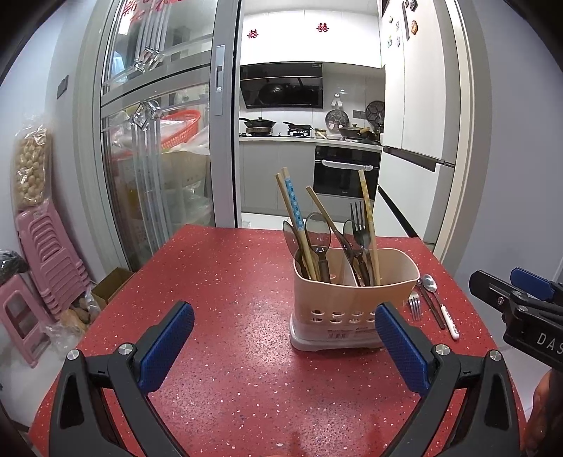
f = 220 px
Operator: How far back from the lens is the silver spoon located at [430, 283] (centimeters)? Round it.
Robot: I'd estimate 39cm.
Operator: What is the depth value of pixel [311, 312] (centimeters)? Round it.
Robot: It's roughly 24cm from the lens.
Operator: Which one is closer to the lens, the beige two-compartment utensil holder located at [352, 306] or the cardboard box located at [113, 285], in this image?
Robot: The closer one is the beige two-compartment utensil holder.
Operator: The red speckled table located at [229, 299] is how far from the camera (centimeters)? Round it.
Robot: It's 37cm away.
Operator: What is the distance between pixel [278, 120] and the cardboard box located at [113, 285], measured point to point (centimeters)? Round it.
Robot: Close to 221cm.
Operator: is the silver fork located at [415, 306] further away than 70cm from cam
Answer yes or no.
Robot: No.
